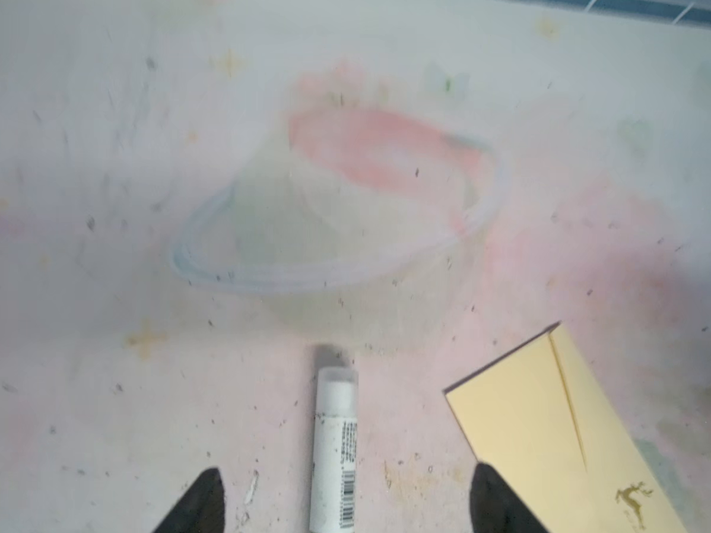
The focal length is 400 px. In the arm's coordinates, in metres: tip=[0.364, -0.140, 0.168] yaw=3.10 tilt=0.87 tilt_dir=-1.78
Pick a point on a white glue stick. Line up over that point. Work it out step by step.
White glue stick: pixel (337, 381)
Going straight down, the gripper lands at: (287, 450)
Offset right in the image: about 0.029 m
Offset up in the image: about 0.036 m
Image right, in the arm's axes = (cos(yaw), sin(yaw)) = (cos(3.10), sin(3.10)) = (-0.999, 0.042)
Image up, in the arm's axes = (-sin(yaw), cos(yaw)) = (-0.042, -0.999)
Move = offset right * image right + offset up * image up = 0.029 * (-0.999, 0.042) + 0.036 * (-0.042, -0.999) = (-0.030, -0.035) m
Target = tip + move = (0.364, -0.140) + (-0.030, -0.035) = (0.334, -0.175) m
Distance to move = sqrt((-0.030)^2 + (-0.035)^2) = 0.046 m
Lined up to begin with (within 0.02 m)? 0.046 >= 0.02, so no
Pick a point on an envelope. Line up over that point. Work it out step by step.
Envelope: pixel (535, 416)
Going straight down, the gripper lands at: (287, 450)
Offset right in the image: about 0.168 m
Offset up in the image: about 0.017 m
Image right, in the arm's axes = (cos(yaw), sin(yaw)) = (cos(3.10), sin(3.10)) = (-0.999, 0.042)
Image up, in the arm's axes = (-sin(yaw), cos(yaw)) = (-0.042, -0.999)
Move = offset right * image right + offset up * image up = 0.168 * (-0.999, 0.042) + 0.017 * (-0.042, -0.999) = (-0.169, -0.010) m
Target = tip + move = (0.364, -0.140) + (-0.169, -0.010) = (0.195, -0.150) m
Distance to move = sqrt((-0.169)^2 + (-0.010)^2) = 0.169 m
Lined up to begin with (within 0.02 m)? 0.169 >= 0.02, so no
